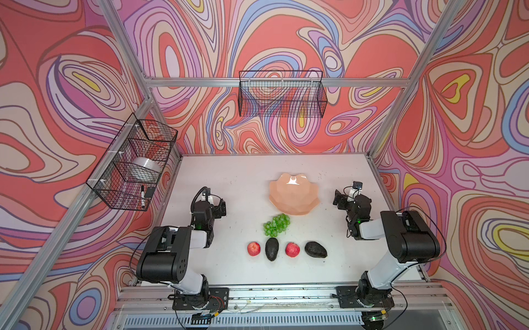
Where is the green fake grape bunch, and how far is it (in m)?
(279, 223), 0.891 m
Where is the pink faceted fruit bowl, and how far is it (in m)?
(295, 195), 1.040 m
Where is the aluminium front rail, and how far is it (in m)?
(240, 299), 0.759 m
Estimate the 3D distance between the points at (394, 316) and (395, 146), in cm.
77.3
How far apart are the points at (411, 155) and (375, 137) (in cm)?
30.9
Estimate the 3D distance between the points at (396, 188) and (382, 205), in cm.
12.8
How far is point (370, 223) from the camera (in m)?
0.673
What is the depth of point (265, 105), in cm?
104.1
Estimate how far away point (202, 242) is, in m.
0.662
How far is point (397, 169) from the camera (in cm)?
103.4
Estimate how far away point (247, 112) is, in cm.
107.1
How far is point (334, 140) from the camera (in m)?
1.207
